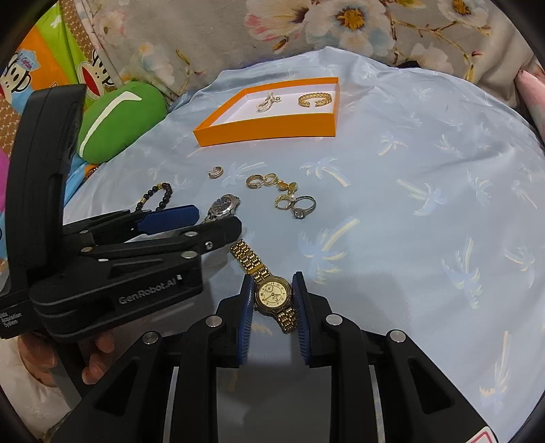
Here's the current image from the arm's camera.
<question>Quick one: depth of the surface at <240, 149>?
A. 121 mm B. 260 mm C. 56 mm</question>
<answer>B. 260 mm</answer>
<question>what depth is the surface at <198, 370> at
A. 15 mm B. 28 mm C. 8 mm D. 52 mm</question>
<answer>D. 52 mm</answer>
<question>Please verify whether the lens is less than 40 mm from the surface at <302, 325>.
A. No B. Yes</question>
<answer>A. No</answer>
<question>Does the surface at <98, 250> lie beyond 50 mm of the camera?
A. Yes B. No</question>
<answer>A. Yes</answer>
<question>Let me know the depth of the surface at <366, 224>.
A. 70 mm B. 144 mm</question>
<answer>B. 144 mm</answer>
